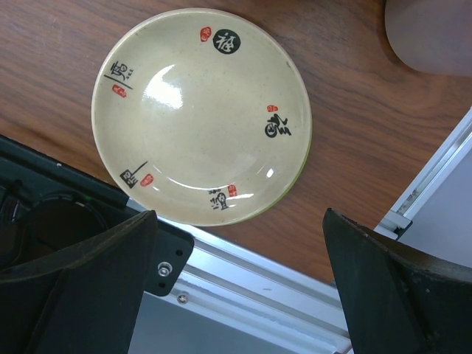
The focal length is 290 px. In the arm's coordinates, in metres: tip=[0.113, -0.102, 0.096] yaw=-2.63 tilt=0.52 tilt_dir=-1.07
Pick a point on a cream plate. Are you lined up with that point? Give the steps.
Cream plate: at (202, 113)
Going straight down, the gripper lands at: (239, 167)
Gap right in the picture ≈ -0.027 m
Gap up in the picture ≈ 0.042 m
Picture right, in the arm's axes = (cos(yaw), sin(yaw)) = (cos(-2.63), sin(-2.63)) = (-0.872, -0.490)
Picture up, in the arm's axes = (-sin(yaw), cos(yaw)) = (0.490, -0.872)
Move = gap right × picture right + gap up × picture up = -0.027 × (-0.872, -0.490) + 0.042 × (0.490, -0.872) = (0.044, -0.023) m
Goal = tip + move = (0.113, -0.102) + (0.044, -0.023) = (0.157, -0.125) m
Distance to move = √(0.044² + (-0.023)²) = 0.050 m
Lined up (within 0.02 m)? 0.050 ≥ 0.02, so no
